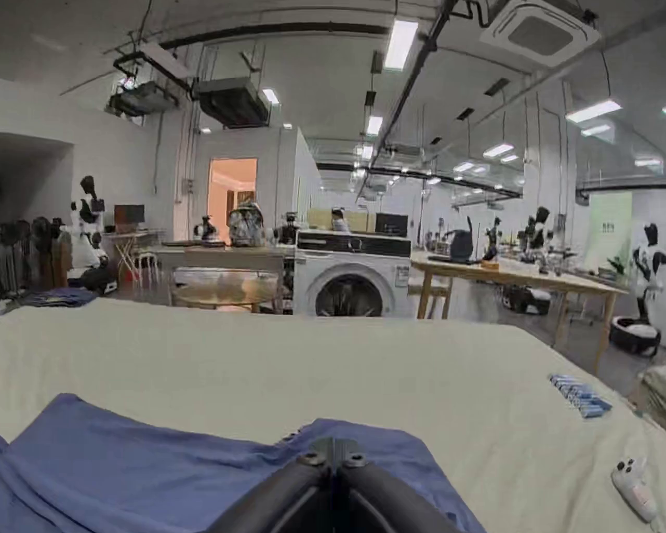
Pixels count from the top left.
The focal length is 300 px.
additional distance the spot at (360, 220) beyond the spot at (314, 278) (m):
6.52
sensor-to-spot at (427, 208) distance (m):
8.18
farthest of the spot at (115, 165) and the spot at (391, 281):
spot at (115, 165)
